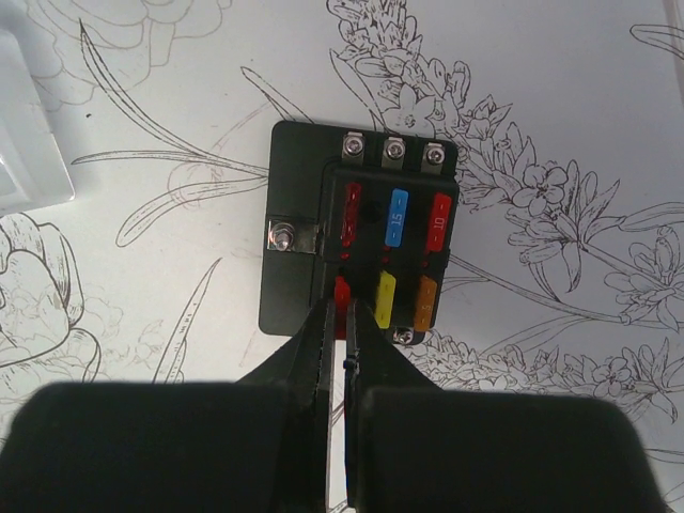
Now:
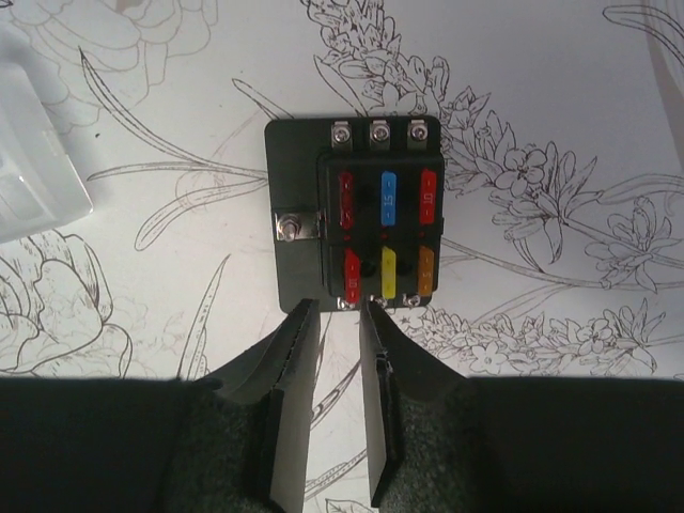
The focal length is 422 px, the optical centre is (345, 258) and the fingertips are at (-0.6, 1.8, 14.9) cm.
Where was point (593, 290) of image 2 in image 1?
[612, 324]
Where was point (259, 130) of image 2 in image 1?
[265, 126]
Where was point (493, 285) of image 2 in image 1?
[505, 313]
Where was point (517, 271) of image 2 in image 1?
[532, 299]
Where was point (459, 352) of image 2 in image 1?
[464, 385]
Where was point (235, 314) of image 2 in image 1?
[220, 327]
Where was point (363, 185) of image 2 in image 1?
[371, 201]
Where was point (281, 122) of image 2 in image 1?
[292, 123]
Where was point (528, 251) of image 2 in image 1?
[544, 276]
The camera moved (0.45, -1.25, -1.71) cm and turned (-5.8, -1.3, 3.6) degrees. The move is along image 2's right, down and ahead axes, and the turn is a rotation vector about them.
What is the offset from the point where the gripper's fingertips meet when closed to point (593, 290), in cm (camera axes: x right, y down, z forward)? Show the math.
Match in image 1: (612, 324)
Lens distortion: small
Without the rotation = (612, 324) rotated by (5.8, 1.3, -3.6) degrees = (626, 264)
Parallax in x = 626 - 593 = 33 px
Pixels from centre = 626 - 345 = 281 px
Depth = (focal length * move right - pixels from centre * move ahead) / parallax = (422 * 0.45 - 281 * (-1.71)) / 33 = (189.9 - (-480.51)) / 33 = 670.41 / 33 = 20.3 cm
Right of the camera ~ 12.1 cm
Down from the camera ~ 1.5 cm
From the fingertips = (right, down, depth) - fingertips = (12.1, 1.5, 20.3) - (-0.6, 1.8, 14.9) = (12.7, -0.3, 5.4) cm
Between the fingers? no
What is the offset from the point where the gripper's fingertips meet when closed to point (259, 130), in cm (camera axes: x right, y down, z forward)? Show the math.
Match in image 1: (265, 126)
Lens distortion: small
Without the rotation = (265, 126) rotated by (5.8, 1.3, -3.6) degrees = (262, 83)
Parallax in y = 83 - 130 = -47 px
Pixels from centre = 83 - 258 = -175 px
Depth = (focal length * move down - pixels from centre * move ahead) / parallax = (422 * (-1.25) - (-175) * (-1.71)) / (-47) = (-527.5 - 299.25) / (-47) = -826.75 / (-47) = 17.6 cm
Right of the camera = (x - centre x) * depth / focal length = (259 - 345) * 17.6 / 422 = -3.6 cm
Down from the camera = (y - centre y) * depth / focal length = (130 - 258) * 17.6 / 422 = -5.3 cm
From the fingertips = (right, down, depth) - fingertips = (-3.6, -5.3, 17.6) - (-0.6, 1.8, 14.9) = (-3.0, -7.1, 2.7) cm
Between the fingers? no
